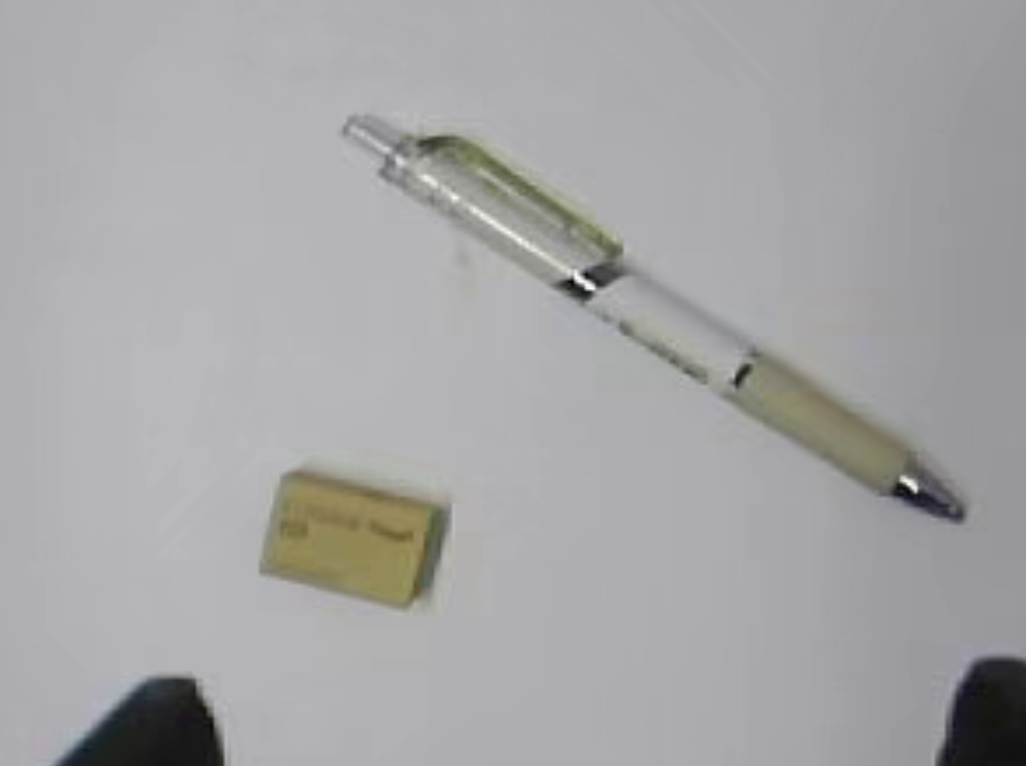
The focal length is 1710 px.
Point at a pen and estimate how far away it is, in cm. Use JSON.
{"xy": [449, 173], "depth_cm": 34.0}
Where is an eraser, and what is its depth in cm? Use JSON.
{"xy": [341, 536], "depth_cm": 34.7}
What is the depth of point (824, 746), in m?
0.360
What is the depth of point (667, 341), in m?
0.343
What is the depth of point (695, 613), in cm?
35.8
